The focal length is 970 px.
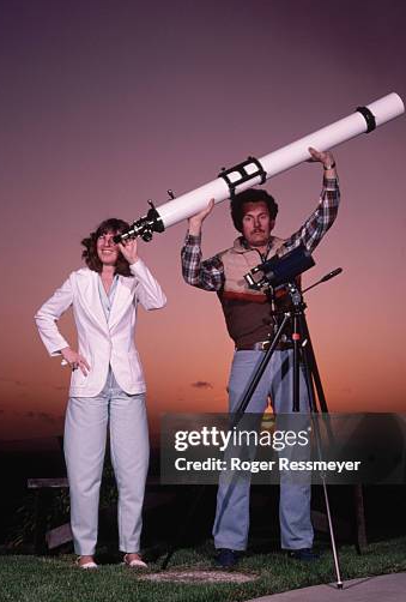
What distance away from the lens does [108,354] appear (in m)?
4.43

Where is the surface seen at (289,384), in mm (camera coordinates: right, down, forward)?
(392, 379, 4410)

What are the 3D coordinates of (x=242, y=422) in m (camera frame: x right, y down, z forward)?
(0.18, 0.54, 4.34)

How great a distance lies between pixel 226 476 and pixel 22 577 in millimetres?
1064

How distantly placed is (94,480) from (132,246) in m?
1.11

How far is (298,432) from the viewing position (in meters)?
4.29

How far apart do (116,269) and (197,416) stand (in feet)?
2.60

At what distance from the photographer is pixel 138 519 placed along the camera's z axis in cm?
452

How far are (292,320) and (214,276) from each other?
0.45 meters

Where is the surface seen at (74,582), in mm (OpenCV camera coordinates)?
(-548, 1200, 4129)

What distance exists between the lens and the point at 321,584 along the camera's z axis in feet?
13.0

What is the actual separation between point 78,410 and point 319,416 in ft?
3.70

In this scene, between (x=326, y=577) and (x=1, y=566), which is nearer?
(x=326, y=577)

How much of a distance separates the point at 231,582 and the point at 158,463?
111cm

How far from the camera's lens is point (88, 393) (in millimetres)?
4449

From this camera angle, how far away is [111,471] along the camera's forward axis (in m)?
6.58

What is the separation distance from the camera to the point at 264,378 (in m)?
4.39

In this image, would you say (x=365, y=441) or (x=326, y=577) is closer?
(x=326, y=577)

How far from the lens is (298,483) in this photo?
14.5ft

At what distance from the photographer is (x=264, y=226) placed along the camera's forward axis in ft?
14.6
